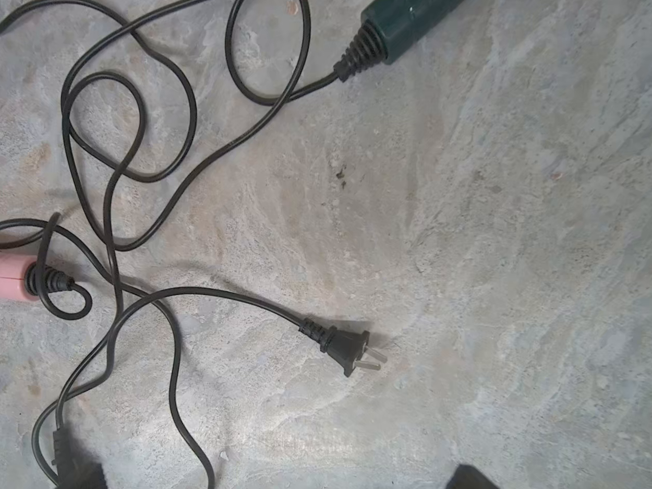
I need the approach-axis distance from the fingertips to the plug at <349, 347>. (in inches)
4.8 inches.

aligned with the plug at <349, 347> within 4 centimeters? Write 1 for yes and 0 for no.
0

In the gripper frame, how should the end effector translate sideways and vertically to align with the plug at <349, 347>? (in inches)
Right: 1.8 inches, down: 2.0 inches.

